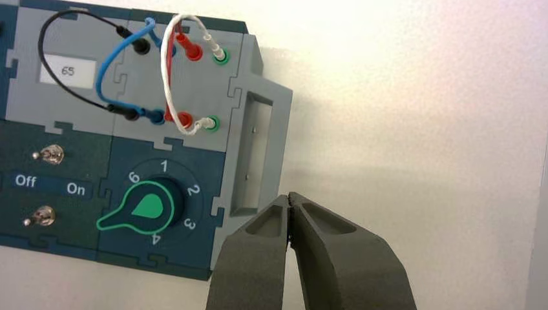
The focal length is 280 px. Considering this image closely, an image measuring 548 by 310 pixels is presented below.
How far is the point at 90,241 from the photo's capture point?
0.765ft

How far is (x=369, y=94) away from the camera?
0.308 meters

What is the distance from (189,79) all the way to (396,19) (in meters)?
0.240

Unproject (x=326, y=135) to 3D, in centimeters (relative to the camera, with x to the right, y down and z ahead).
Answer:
(6.1, -2.0, 31.0)

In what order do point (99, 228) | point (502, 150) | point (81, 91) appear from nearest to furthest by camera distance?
point (99, 228)
point (81, 91)
point (502, 150)

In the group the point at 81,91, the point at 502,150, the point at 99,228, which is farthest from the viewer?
the point at 502,150

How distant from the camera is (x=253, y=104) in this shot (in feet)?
0.829

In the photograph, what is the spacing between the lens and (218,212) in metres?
0.227

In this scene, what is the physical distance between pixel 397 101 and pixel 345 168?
9.5 cm

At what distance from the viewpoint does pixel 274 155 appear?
0.735 feet

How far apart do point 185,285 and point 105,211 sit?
141mm

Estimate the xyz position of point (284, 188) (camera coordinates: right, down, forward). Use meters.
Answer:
(0.013, 0.040, 0.312)

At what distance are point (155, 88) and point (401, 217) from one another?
0.284 meters

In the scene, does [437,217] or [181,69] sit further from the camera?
[437,217]

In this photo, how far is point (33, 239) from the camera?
0.774ft

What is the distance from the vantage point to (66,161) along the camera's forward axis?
23.5 centimetres

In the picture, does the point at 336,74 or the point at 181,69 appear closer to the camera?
the point at 181,69

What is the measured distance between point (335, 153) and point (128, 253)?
0.225 meters

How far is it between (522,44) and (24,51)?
495 mm

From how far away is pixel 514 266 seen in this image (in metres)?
0.300

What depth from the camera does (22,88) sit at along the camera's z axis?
0.776 ft

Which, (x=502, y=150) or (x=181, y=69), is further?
(x=502, y=150)

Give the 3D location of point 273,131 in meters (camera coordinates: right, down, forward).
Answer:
(0.001, -0.018, 0.224)
